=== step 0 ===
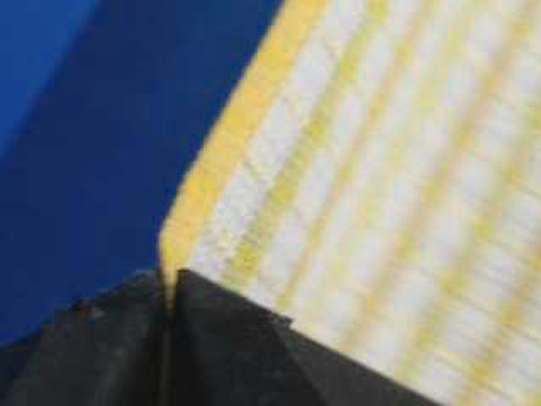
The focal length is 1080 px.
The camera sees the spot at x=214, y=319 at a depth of 12.4cm.
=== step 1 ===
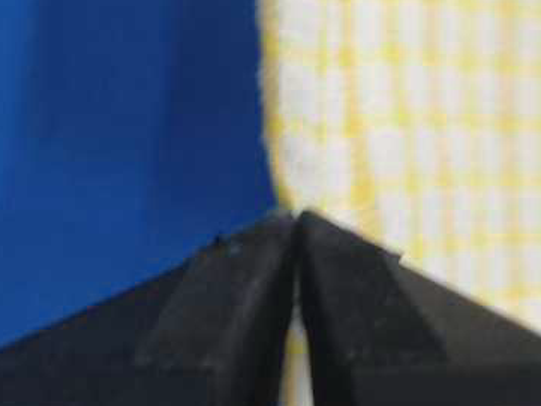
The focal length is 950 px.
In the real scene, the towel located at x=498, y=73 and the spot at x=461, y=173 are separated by 2.6cm, point to point.
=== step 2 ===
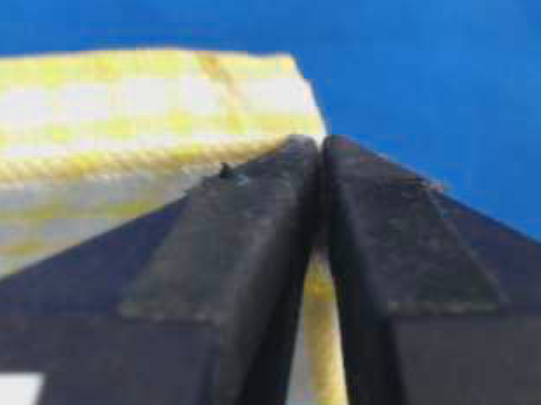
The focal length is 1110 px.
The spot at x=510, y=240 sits 10.1cm from the camera.
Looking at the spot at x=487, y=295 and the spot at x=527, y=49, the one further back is the spot at x=527, y=49.
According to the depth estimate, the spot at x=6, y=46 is 25.1cm from the camera.
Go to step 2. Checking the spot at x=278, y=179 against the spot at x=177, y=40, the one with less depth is the spot at x=278, y=179.
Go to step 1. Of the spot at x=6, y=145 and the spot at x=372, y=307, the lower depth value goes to the spot at x=372, y=307.
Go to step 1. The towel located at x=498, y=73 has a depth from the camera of 23.1cm.
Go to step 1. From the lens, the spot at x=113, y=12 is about 23.2cm away.
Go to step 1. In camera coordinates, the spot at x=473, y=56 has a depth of 22.8cm.
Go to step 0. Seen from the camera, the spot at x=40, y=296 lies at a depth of 20.5cm.
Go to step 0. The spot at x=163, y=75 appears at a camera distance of 22.4cm.
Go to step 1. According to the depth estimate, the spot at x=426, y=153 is 22.4cm from the camera.
